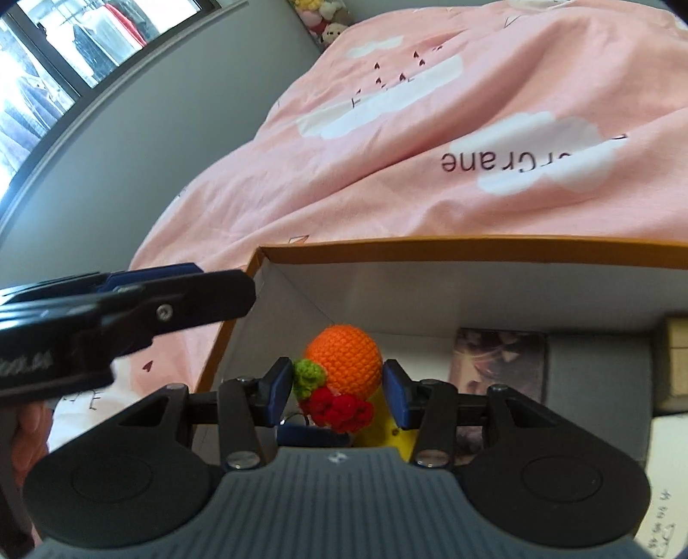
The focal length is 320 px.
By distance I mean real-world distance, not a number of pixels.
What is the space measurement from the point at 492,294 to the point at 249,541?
0.146m

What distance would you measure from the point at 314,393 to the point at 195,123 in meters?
1.416

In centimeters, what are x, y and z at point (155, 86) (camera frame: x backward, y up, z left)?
(-96.2, 83.5, 75.4)

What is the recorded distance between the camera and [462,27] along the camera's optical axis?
1.322 feet

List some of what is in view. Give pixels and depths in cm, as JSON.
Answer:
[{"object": "orange-rimmed box", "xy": [473, 247], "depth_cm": 12.1}, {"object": "crocheted orange toy", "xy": [344, 366], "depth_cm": 12.8}, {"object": "pink duvet", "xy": [430, 129], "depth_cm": 25.4}]

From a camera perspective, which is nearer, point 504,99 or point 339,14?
point 504,99

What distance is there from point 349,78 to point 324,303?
0.479m

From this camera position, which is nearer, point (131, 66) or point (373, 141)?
point (373, 141)

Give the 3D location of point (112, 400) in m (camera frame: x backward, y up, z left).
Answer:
(-0.249, -0.111, 0.227)

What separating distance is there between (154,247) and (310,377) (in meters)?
0.383

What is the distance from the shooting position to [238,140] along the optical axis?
134.3 cm

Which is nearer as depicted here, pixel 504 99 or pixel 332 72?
pixel 504 99

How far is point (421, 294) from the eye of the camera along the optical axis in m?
0.168

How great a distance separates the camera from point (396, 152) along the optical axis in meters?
0.269

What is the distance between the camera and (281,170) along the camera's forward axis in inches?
12.91

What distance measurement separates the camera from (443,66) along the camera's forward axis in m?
0.280

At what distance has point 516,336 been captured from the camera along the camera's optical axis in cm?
17.1

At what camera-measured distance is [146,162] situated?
1.039 meters
